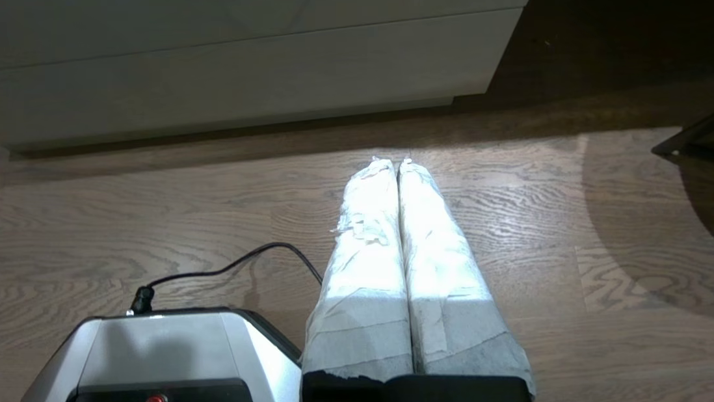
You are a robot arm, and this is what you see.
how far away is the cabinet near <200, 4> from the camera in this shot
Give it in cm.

about 51.3 cm

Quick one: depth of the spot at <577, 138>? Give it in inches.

about 34.3 in

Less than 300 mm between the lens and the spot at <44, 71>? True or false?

false

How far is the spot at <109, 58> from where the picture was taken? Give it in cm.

about 60.6 cm

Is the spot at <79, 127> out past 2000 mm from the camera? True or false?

false

